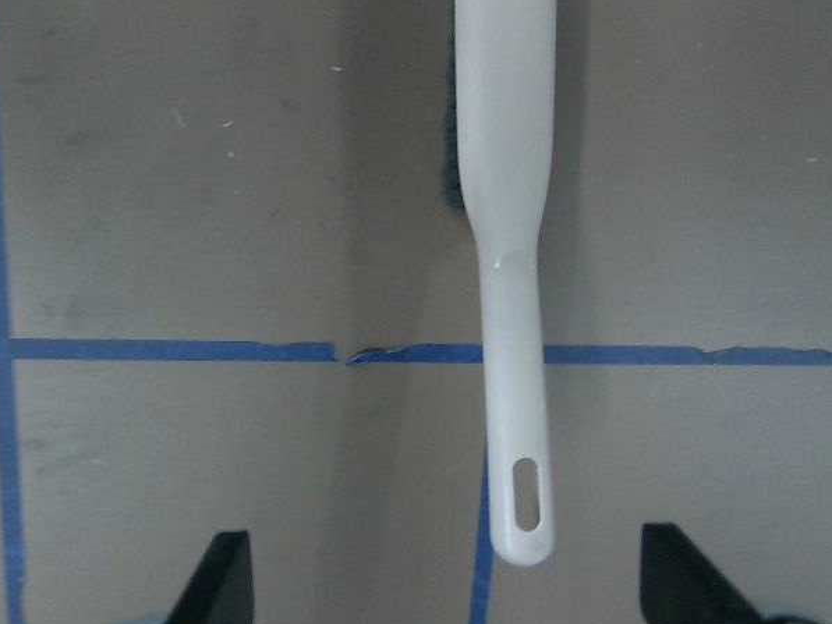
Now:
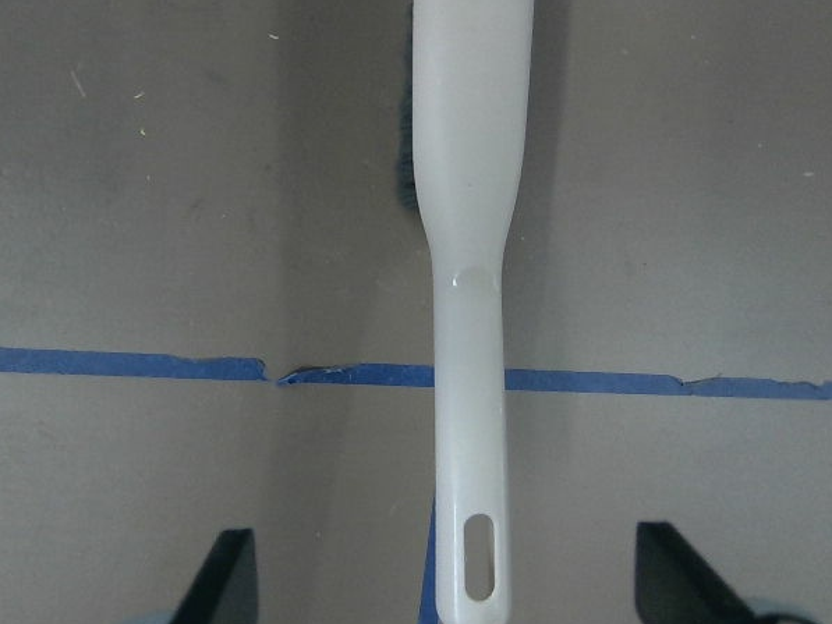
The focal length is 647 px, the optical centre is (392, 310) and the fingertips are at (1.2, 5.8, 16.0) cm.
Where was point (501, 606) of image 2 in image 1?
[546, 535]
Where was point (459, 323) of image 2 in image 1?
[503, 300]
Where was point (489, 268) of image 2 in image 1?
[527, 251]
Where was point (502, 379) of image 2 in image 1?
[541, 350]
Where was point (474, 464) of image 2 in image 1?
[520, 417]
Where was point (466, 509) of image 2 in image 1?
[514, 454]
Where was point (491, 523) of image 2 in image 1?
[535, 466]
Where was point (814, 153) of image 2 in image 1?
[816, 142]
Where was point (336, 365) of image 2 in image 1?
[396, 346]
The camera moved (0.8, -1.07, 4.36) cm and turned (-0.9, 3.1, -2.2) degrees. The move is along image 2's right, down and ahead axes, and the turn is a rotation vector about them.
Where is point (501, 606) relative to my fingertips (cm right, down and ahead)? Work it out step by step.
In image 1: (546, 535)
Lens distortion: small
Without the rotation = (546, 535) rotated by (0.9, -3.1, 2.2) degrees = (500, 526)
Shift in y = 526 - 606 = -80 px
Pixels from centre = 526 - 310 = 216 px
Depth = (focal length * move down - pixels from centre * move ahead) / shift = (647 * (-1.07) - 216 * 4.36) / (-80) = (-692.29 - 941.76) / (-80) = -1634.05 / (-80) = 20.4 cm
Right of the camera = (x - centre x) * depth / focal length = (501 - 392) * 20.4 / 647 = 3.4 cm
Down from the camera = (y - centre y) * depth / focal length = (606 - 310) * 20.4 / 647 = 9.3 cm
From the fingertips = (right, down, depth) - fingertips = (3.4, 9.3, 20.4) - (1.2, 5.8, 16.0) = (2.2, 3.5, 4.4) cm
Would the fingertips close on that exact spot? no
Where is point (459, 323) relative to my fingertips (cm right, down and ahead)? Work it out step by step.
In image 1: (503, 300)
Lens distortion: small
Without the rotation = (503, 300) rotated by (0.9, -3.1, 2.2) degrees = (468, 294)
Shift in y = 294 - 323 = -29 px
Pixels from centre = 294 - 310 = -16 px
Depth = (focal length * move down - pixels from centre * move ahead) / shift = (647 * (-1.07) - (-16) * 4.36) / (-29) = (-692.29 - (-69.76)) / (-29) = -622.53 / (-29) = 21.5 cm
Right of the camera = (x - centre x) * depth / focal length = (459 - 392) * 21.5 / 647 = 2.2 cm
Down from the camera = (y - centre y) * depth / focal length = (323 - 310) * 21.5 / 647 = 0.4 cm
From the fingertips = (right, down, depth) - fingertips = (2.2, 0.4, 21.5) - (1.2, 5.8, 16.0) = (1.0, -5.4, 5.5) cm
Would the fingertips close on that exact spot? no
